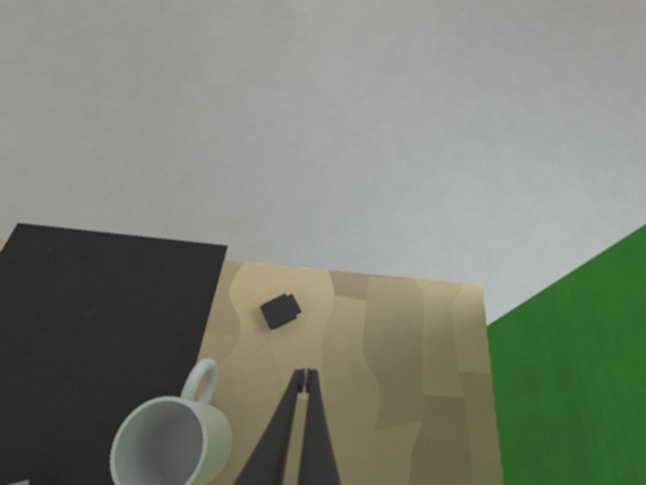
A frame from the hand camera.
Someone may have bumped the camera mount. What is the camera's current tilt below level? 62°
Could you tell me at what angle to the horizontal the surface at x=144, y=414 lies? 89°
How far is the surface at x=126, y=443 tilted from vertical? 0°
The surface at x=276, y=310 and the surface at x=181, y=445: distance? 0.15 m
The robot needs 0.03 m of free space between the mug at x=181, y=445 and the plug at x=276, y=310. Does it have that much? yes
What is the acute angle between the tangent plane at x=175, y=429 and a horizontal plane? 0°
